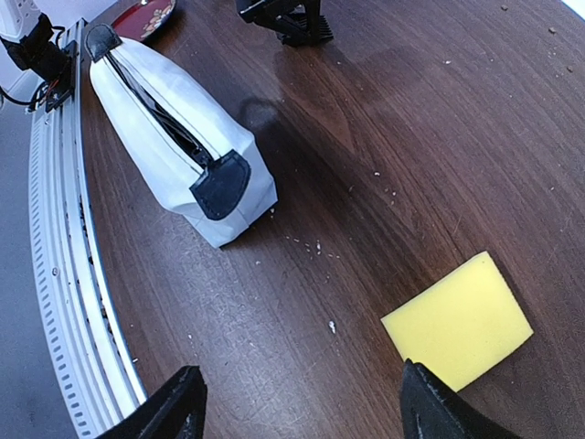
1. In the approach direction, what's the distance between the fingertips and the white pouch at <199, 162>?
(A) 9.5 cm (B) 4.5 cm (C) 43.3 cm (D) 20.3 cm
(A)
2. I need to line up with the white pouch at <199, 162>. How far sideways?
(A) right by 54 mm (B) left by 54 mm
(B)
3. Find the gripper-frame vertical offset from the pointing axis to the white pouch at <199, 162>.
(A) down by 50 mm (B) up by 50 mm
(B)
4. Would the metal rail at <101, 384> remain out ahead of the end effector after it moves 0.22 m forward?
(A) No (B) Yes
(A)
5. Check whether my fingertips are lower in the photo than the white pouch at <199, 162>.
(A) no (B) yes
(B)
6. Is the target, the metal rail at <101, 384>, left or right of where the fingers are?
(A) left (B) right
(A)
